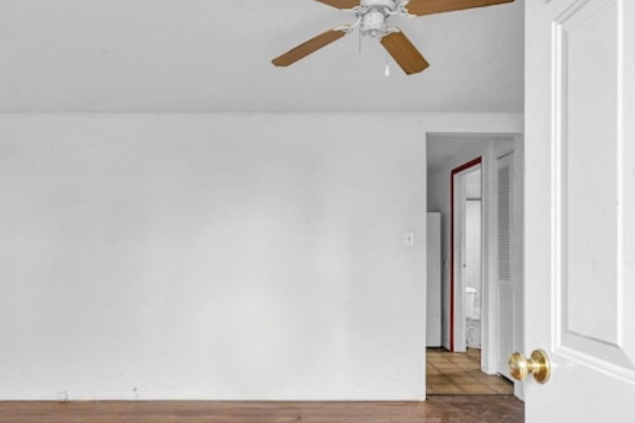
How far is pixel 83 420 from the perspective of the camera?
10.9 ft

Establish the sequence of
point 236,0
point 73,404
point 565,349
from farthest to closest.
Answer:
point 73,404 > point 236,0 > point 565,349

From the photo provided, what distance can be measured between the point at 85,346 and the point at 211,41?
268 cm

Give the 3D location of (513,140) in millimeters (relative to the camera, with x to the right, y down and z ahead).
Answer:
(1746, -624, 4364)

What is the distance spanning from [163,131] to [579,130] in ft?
11.8

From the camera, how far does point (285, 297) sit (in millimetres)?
3864

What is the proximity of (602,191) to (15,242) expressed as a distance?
4.27 meters

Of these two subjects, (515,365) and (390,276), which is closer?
(515,365)

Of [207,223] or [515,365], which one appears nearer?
[515,365]

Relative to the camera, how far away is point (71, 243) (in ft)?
12.7

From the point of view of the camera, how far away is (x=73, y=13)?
2288 millimetres

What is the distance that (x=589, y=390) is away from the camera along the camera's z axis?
0.79m

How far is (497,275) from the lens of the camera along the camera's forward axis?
4.66 metres

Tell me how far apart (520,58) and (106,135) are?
10.3 ft

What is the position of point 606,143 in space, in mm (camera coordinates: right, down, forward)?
(456, -106, 775)

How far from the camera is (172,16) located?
2.33 metres

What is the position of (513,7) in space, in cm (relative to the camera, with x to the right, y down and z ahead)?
(91, -94, 231)

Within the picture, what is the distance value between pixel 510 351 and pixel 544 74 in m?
3.95

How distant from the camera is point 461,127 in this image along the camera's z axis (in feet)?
13.2

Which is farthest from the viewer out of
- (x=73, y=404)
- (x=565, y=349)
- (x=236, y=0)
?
(x=73, y=404)

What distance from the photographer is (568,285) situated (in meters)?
0.86

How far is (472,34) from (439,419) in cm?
259

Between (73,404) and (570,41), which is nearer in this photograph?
(570,41)
